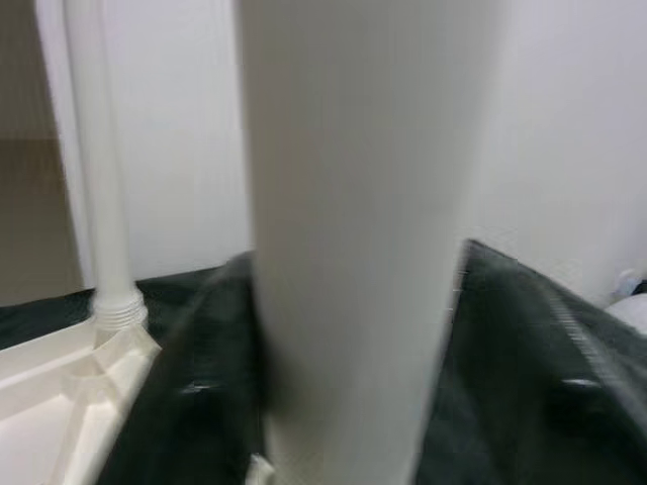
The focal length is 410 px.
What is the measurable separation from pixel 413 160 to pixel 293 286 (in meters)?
0.03

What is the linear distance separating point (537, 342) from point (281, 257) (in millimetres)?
40

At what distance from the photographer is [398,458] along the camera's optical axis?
0.267 ft

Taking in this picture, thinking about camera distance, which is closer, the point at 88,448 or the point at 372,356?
the point at 372,356

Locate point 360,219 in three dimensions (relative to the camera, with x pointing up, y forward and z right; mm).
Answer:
(3, 57, 5)

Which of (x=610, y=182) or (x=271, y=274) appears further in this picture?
(x=610, y=182)

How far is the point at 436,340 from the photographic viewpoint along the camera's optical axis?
7.0 cm

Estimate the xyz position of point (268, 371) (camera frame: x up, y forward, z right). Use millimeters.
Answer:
(-23, 73, -10)

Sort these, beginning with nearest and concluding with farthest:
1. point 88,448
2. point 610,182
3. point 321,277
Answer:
point 321,277 < point 88,448 < point 610,182

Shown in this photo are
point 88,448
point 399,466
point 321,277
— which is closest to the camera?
point 321,277

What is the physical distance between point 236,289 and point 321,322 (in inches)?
0.69

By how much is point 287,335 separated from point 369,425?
0.02m

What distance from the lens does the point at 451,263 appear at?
0.07 metres

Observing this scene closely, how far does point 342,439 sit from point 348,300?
30mm

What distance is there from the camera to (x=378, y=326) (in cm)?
6.3

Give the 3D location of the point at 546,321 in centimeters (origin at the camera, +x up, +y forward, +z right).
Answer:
(-1.2, 6.3, 3.4)

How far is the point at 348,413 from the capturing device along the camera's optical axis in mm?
71

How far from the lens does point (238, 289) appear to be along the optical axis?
7.2 cm

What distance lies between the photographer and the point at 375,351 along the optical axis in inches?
2.54

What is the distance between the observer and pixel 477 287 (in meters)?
0.07

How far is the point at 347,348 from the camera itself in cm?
6.4

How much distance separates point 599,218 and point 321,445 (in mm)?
975

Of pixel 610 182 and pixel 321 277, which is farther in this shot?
pixel 610 182
